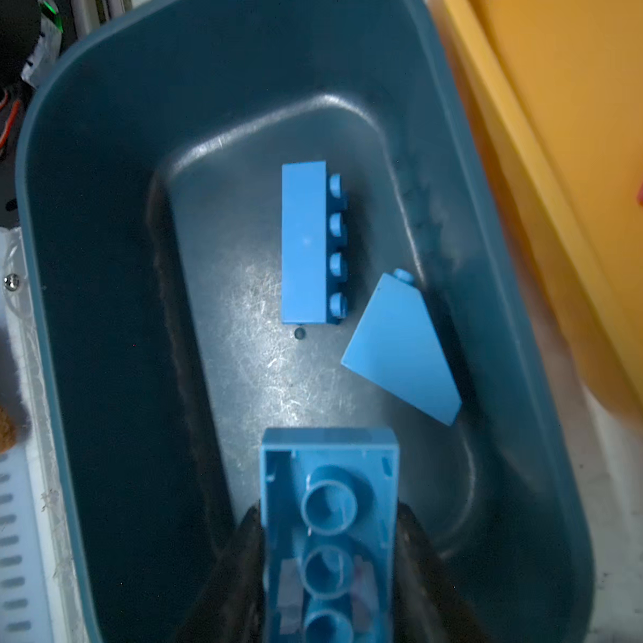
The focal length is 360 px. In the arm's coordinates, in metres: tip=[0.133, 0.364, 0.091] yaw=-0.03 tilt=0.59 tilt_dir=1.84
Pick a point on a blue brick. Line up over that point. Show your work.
Blue brick: pixel (329, 462)
Going straight down, the gripper lands at: (329, 523)
Gap right in the picture: about 0.001 m
Gap up in the picture: about 0.018 m
Picture right, in the arm's axes = (cos(yaw), sin(yaw)) = (cos(-0.03), sin(-0.03)) = (1.000, -0.030)
Picture up, in the arm's axes = (-sin(yaw), cos(yaw)) = (0.030, 1.000)
Move = gap right * picture right + gap up * picture up = 0.001 * (1.000, -0.030) + 0.018 * (0.030, 1.000) = (0.002, 0.018) m
Goal = tip + move = (0.133, 0.364) + (0.002, 0.018) = (0.135, 0.382) m
Distance to move = sqrt(0.002^2 + 0.018^2) = 0.018 m
Lined up to begin with (within 0.02 m)? 0.018 < 0.02, so yes
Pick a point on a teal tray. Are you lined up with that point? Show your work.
Teal tray: pixel (83, 334)
Going straight down, the gripper lands at: (329, 523)
Gap right in the picture: about -0.109 m
Gap up in the picture: about 0.049 m
Picture right, in the arm's axes = (cos(yaw), sin(yaw)) = (cos(-0.03), sin(-0.03)) = (1.000, -0.030)
Picture up, in the arm's axes = (-sin(yaw), cos(yaw)) = (0.030, 1.000)
Move = gap right * picture right + gap up * picture up = -0.109 * (1.000, -0.030) + 0.049 * (0.030, 1.000) = (-0.108, 0.052) m
Goal = tip + move = (0.133, 0.364) + (-0.108, 0.052) = (0.025, 0.416) m
Distance to move = sqrt((-0.108)^2 + 0.052^2) = 0.120 m
Lined up (within 0.02 m)? 0.120 >= 0.02, so no
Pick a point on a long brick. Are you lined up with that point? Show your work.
Long brick: pixel (306, 239)
Going straight down, the gripper lands at: (329, 523)
Gap right in the picture: about -0.020 m
Gap up in the picture: about 0.086 m
Picture right, in the arm's axes = (cos(yaw), sin(yaw)) = (cos(-0.03), sin(-0.03)) = (1.000, -0.030)
Picture up, in the arm's axes = (-sin(yaw), cos(yaw)) = (0.030, 1.000)
Move = gap right * picture right + gap up * picture up = -0.020 * (1.000, -0.030) + 0.086 * (0.030, 1.000) = (-0.017, 0.087) m
Goal = tip + move = (0.133, 0.364) + (-0.017, 0.087) = (0.116, 0.451) m
Distance to move = sqrt((-0.017)^2 + 0.087^2) = 0.089 m
Lined up (within 0.02 m)? 0.089 >= 0.02, so no
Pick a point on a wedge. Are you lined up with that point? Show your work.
Wedge: pixel (401, 357)
Going straight down, the gripper lands at: (329, 523)
Gap right in the picture: about 0.019 m
Gap up in the picture: about 0.042 m
Picture right, in the arm's axes = (cos(yaw), sin(yaw)) = (cos(-0.03), sin(-0.03)) = (1.000, -0.030)
Picture up, in the arm's axes = (-sin(yaw), cos(yaw)) = (0.030, 1.000)
Move = gap right * picture right + gap up * picture up = 0.019 * (1.000, -0.030) + 0.042 * (0.030, 1.000) = (0.020, 0.041) m
Goal = tip + move = (0.133, 0.364) + (0.020, 0.041) = (0.153, 0.405) m
Distance to move = sqrt(0.020^2 + 0.041^2) = 0.046 m
Lined up (within 0.02 m)? 0.046 >= 0.02, so no
